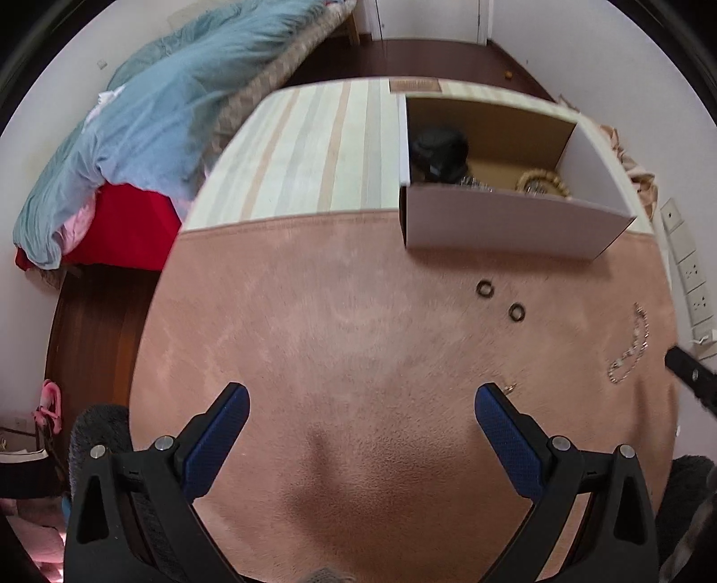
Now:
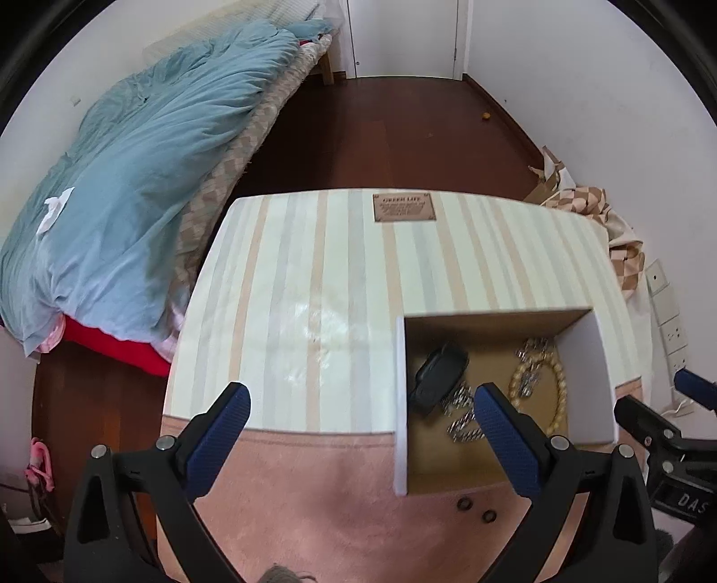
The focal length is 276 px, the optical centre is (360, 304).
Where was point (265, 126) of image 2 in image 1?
[296, 58]
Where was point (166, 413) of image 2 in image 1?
[183, 230]
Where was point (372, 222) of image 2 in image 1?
[388, 92]
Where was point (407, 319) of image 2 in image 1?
[408, 99]
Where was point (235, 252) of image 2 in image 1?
[269, 117]
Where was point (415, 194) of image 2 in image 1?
[424, 79]
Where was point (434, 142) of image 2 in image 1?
hidden
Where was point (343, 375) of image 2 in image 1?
[356, 170]
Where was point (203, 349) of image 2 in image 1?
[230, 175]
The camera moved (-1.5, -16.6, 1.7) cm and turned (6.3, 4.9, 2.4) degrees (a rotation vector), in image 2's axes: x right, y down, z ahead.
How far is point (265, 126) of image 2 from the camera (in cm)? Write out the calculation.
Match in image 1: (296, 58)
Lens distortion: too large to triangulate
Depth: about 54.2 cm
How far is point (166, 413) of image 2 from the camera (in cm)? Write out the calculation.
Match in image 1: (183, 230)
Lens distortion: too large to triangulate
Depth: about 22.9 cm
